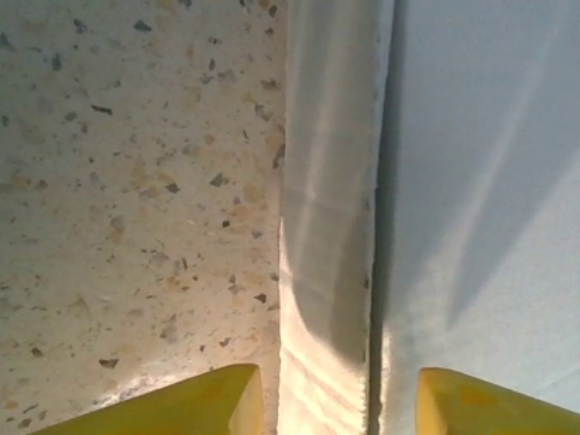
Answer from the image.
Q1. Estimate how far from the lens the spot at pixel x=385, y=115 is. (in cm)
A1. ~8.2 centimetres.

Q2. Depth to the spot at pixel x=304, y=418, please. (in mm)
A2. ~109 millimetres.

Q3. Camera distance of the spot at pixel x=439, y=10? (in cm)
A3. ~8.2 centimetres.

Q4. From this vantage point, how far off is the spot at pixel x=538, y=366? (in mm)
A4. ~123 millimetres.

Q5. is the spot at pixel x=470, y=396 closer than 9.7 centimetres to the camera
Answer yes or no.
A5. Yes.

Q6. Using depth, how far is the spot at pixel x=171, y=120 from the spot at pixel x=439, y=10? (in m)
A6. ~0.048 metres.

